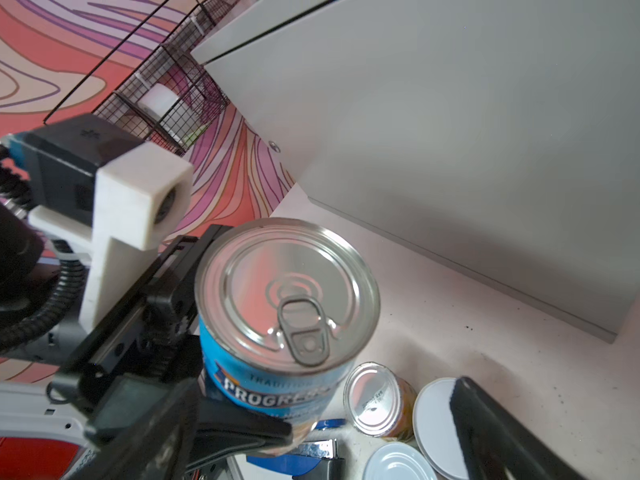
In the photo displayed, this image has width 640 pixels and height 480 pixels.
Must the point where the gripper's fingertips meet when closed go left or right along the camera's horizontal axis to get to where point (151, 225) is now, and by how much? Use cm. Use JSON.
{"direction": "left", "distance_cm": 6.6}

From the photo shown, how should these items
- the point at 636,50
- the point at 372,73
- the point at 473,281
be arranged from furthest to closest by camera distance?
the point at 473,281 → the point at 372,73 → the point at 636,50

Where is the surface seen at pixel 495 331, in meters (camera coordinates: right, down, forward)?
(0.206, 0.100, 0.312)

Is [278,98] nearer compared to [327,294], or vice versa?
[327,294]

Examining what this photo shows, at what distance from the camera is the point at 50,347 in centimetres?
14.8

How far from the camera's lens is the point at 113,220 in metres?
0.102

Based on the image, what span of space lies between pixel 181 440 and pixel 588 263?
0.273m

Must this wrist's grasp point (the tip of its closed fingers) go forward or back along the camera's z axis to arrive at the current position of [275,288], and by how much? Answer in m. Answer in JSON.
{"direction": "forward", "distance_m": 0.027}

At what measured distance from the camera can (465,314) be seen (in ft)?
1.110

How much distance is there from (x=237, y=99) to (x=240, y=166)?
0.908 feet

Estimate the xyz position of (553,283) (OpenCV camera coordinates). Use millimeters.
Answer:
(219, 38, 248)

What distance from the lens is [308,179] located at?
0.525 meters

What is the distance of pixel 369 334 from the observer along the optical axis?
115 mm

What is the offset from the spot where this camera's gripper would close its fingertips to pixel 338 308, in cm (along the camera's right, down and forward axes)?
(0.8, -2.1, 2.7)

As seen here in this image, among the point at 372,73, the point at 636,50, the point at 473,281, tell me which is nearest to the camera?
the point at 636,50

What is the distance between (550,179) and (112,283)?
9.88 inches

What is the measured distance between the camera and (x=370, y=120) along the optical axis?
0.246 metres

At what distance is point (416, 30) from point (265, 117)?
314 mm

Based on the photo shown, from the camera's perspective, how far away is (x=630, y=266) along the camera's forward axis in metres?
0.175

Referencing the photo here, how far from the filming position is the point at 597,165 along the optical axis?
0.140m

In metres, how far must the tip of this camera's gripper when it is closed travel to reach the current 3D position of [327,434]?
0.312

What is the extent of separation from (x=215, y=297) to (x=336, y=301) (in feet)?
0.170

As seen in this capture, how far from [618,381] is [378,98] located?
1.054 ft

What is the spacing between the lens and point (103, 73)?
19.95 inches

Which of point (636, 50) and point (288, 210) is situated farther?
point (288, 210)

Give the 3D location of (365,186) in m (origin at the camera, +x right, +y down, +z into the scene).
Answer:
(0.061, -0.068, 0.367)

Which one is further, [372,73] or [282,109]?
[282,109]
